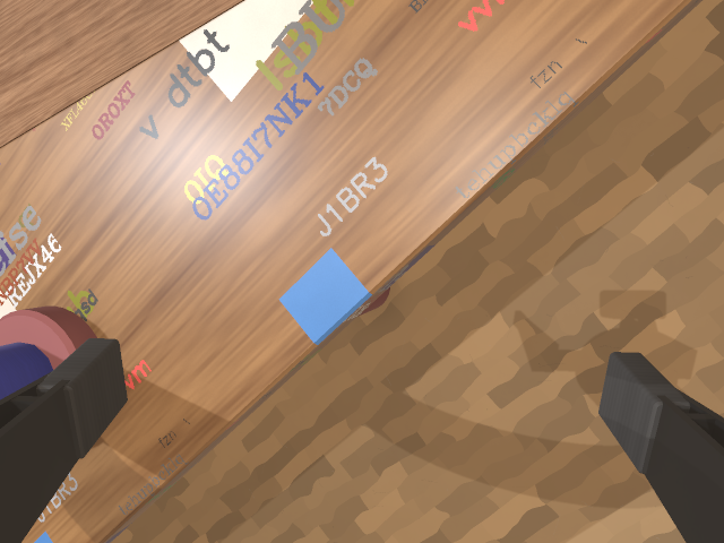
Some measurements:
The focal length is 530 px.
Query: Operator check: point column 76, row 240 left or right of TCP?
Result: left
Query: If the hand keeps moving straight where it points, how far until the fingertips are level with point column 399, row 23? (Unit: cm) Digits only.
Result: 17.9
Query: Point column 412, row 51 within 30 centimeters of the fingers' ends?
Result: yes
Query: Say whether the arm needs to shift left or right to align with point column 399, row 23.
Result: right
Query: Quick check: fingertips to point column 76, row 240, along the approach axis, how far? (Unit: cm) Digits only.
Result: 21.7
